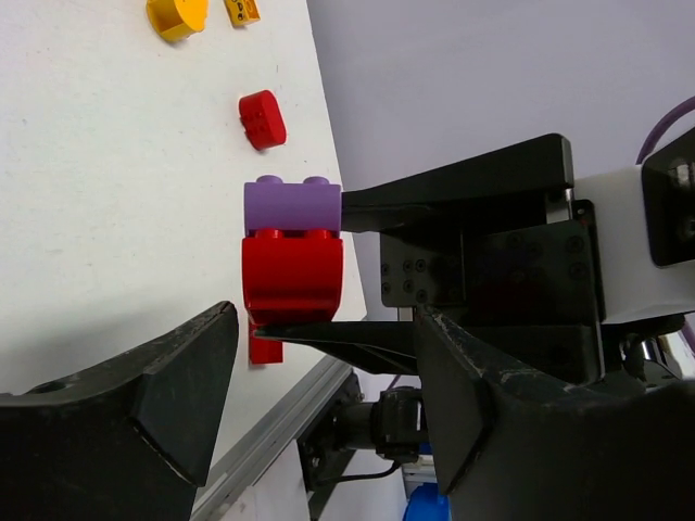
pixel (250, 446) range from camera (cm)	43.3
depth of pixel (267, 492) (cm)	43.8
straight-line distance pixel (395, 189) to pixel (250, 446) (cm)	35.7
